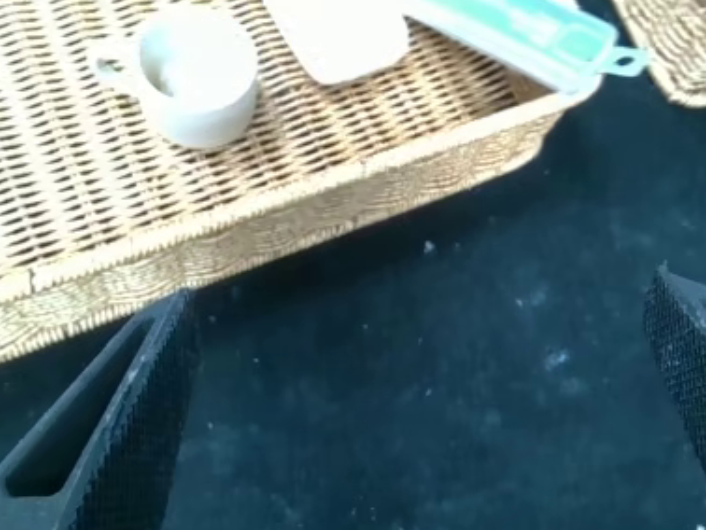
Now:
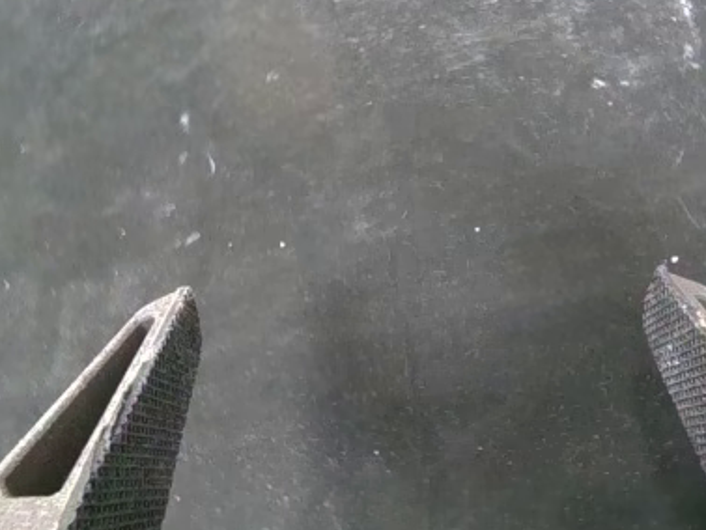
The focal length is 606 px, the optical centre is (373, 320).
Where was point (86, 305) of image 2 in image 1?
out of view
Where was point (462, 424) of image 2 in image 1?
out of view
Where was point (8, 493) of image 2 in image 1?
on the gripper
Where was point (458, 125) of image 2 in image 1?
out of view
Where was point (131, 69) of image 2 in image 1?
out of view
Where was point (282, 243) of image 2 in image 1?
out of view
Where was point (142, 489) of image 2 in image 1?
on the gripper
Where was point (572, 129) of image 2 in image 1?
out of view
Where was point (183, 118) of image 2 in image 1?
out of view
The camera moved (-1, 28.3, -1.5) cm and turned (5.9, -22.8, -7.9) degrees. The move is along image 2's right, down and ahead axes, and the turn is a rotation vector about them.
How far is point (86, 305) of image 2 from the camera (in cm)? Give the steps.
Match in image 1: out of view, so can't triangulate
Depth ≈ 23.0 cm
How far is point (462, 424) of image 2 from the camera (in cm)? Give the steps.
Match in image 1: out of view, so can't triangulate
Depth ≈ 19.3 cm
